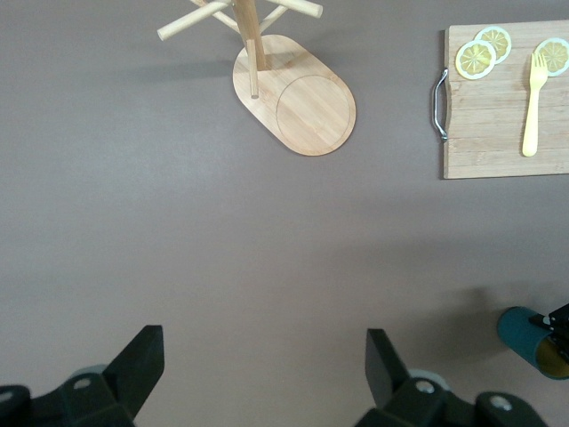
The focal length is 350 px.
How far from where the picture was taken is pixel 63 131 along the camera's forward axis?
0.567 metres

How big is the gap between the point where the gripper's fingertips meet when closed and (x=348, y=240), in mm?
443

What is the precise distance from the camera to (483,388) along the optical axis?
0.625m

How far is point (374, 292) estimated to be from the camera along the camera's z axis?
0.603 m

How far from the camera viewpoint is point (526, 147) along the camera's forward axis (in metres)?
0.552

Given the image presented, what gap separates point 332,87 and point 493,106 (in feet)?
0.859

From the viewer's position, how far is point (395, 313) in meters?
0.607

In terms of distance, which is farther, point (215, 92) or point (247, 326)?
point (247, 326)

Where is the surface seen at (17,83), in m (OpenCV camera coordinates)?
(-0.440, -0.219, 0.558)

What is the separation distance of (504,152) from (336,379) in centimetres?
48.4

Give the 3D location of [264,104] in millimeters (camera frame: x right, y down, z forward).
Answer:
(-37, -182, 554)

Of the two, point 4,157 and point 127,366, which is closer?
point 127,366

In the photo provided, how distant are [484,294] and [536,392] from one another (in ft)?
0.709

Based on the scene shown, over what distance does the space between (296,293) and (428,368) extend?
0.279m

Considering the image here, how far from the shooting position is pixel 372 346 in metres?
0.138

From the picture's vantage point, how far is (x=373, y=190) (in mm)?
582

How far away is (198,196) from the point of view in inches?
22.89

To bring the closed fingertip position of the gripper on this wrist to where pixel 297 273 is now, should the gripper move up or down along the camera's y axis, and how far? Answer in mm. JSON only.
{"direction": "down", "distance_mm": 35}

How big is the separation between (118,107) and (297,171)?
0.313m

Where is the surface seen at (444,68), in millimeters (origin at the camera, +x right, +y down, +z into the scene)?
(253, -238, 549)

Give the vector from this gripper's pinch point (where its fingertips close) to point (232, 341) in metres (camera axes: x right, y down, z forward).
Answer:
(-0.087, 0.158, 0.448)

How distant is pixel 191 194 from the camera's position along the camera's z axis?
0.581 meters

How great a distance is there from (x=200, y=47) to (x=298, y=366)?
1.871 feet

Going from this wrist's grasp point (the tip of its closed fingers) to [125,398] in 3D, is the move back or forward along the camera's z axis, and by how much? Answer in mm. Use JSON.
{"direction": "back", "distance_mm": 47}
